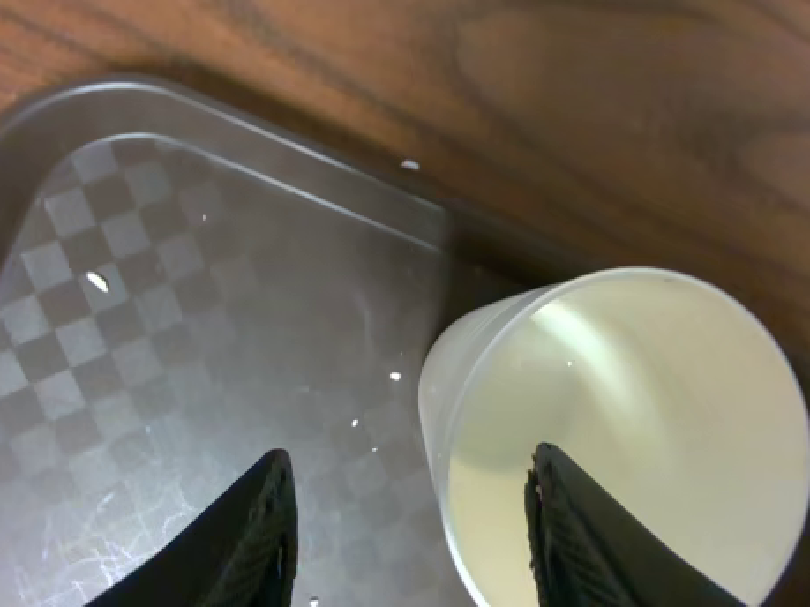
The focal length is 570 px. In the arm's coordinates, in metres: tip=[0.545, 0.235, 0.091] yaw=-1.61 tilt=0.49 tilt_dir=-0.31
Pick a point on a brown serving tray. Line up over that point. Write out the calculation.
Brown serving tray: at (67, 406)
Going straight down, the gripper lands at: (363, 405)
Gap right in the picture: about -0.091 m
Gap up in the picture: about 0.000 m
Picture right, in the arm's axes = (cos(yaw), sin(yaw)) = (cos(-1.61), sin(-1.61)) = (-0.039, -0.999)
Picture up, in the arm's axes = (-sin(yaw), cos(yaw)) = (0.999, -0.039)
Move = gap right * picture right + gap up * picture up = -0.091 * (-0.039, -0.999) + 0.000 * (0.999, -0.039) = (0.004, 0.091) m
New position = tip + move = (0.545, 0.235) + (0.004, 0.091) = (0.549, 0.326) m
Length of the move = sqrt(0.004^2 + 0.091^2) = 0.091 m
Lined up to begin with (within 0.02 m)? 0.091 >= 0.02, so no
